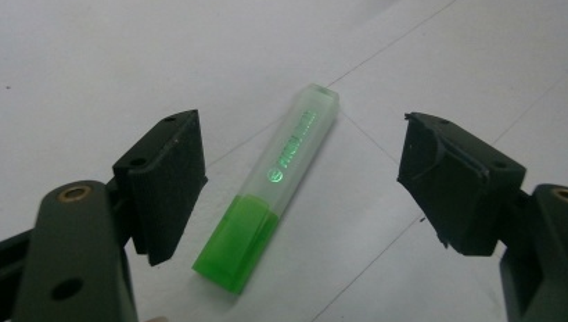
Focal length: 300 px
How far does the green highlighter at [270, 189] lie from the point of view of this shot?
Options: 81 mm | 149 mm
149 mm
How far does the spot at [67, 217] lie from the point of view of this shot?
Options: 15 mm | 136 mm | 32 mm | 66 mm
66 mm
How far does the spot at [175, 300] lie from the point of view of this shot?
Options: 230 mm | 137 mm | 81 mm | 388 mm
137 mm
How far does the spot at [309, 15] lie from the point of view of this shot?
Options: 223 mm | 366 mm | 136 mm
223 mm
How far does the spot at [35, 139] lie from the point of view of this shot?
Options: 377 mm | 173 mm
173 mm
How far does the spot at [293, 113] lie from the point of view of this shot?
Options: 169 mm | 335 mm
169 mm
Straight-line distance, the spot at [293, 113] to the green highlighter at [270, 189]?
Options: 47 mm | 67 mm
47 mm
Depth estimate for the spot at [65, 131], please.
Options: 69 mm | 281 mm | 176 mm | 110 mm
176 mm
